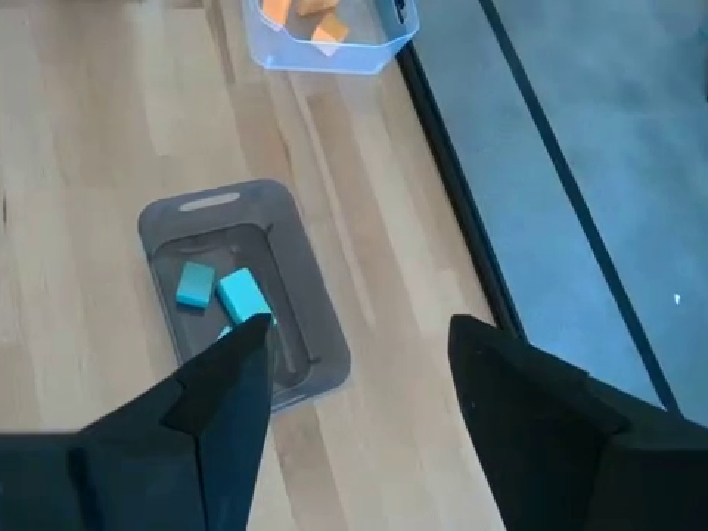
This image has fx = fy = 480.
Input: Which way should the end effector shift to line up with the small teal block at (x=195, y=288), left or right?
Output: left
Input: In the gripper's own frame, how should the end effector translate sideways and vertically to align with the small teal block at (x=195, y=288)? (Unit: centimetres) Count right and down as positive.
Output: [-12.0, 12.4]
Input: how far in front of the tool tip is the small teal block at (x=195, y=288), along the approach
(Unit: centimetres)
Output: 31.4
